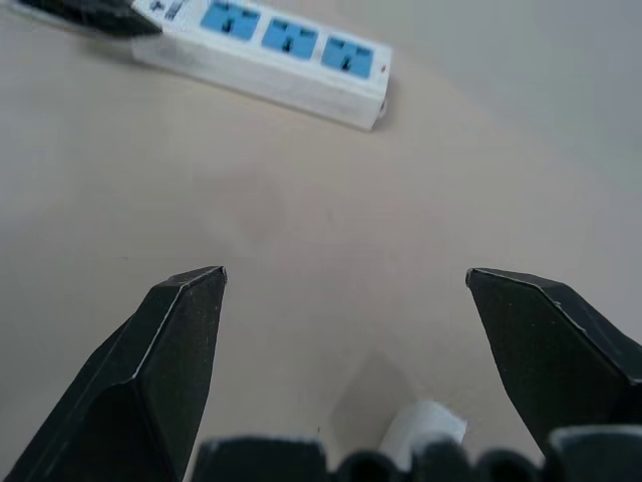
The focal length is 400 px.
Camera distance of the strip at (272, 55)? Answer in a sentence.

The strip at (272, 55) appears at a camera distance of 0.259 metres.

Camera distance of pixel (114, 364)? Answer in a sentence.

Pixel (114, 364) appears at a camera distance of 0.060 metres.

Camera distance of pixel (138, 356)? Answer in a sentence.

Pixel (138, 356) appears at a camera distance of 0.061 metres.

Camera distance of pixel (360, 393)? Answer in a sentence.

Pixel (360, 393) appears at a camera distance of 0.204 metres.

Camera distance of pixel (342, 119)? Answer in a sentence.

Pixel (342, 119) appears at a camera distance of 0.295 metres.

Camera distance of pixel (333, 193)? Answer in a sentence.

Pixel (333, 193) appears at a camera distance of 0.264 metres.

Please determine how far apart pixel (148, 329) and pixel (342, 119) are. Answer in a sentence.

A string stretched from pixel (148, 329) to pixel (342, 119) would measure 0.257 metres.

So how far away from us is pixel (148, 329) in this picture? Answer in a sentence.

The estimated depth of pixel (148, 329) from the camera is 0.066 metres.

